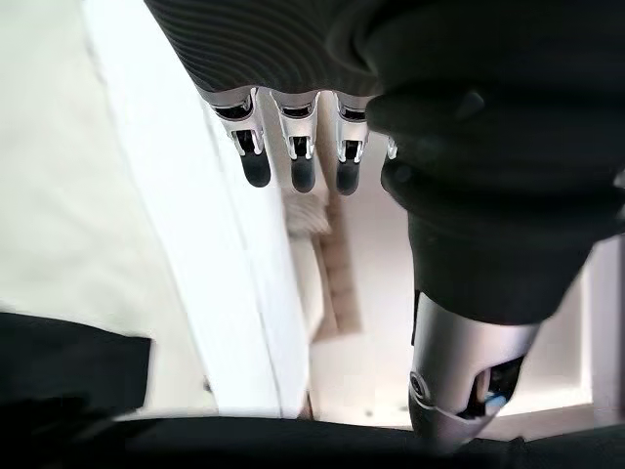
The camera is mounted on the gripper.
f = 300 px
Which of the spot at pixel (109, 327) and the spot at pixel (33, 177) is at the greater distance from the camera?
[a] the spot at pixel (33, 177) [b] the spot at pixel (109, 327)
b
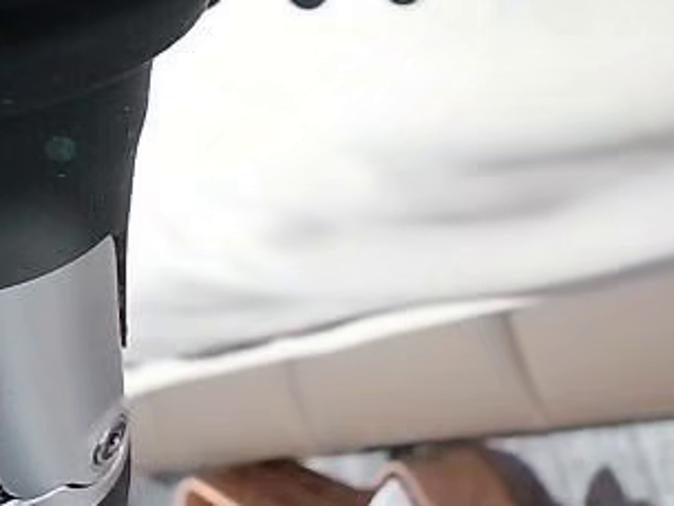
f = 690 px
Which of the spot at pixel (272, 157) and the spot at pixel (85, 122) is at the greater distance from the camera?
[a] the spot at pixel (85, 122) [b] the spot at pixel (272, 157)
b
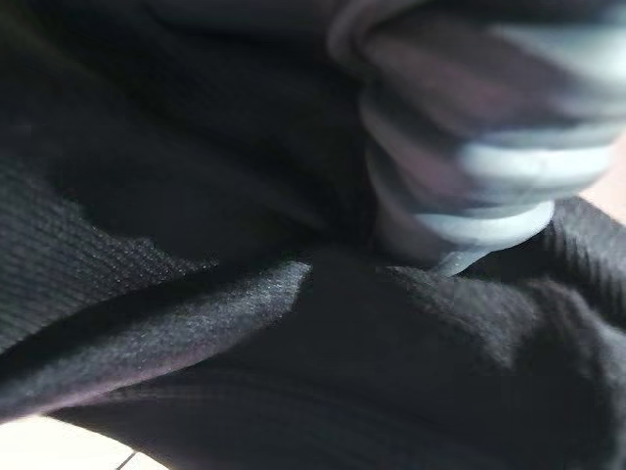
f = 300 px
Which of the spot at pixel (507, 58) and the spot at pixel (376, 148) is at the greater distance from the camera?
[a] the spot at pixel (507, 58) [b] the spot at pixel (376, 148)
b
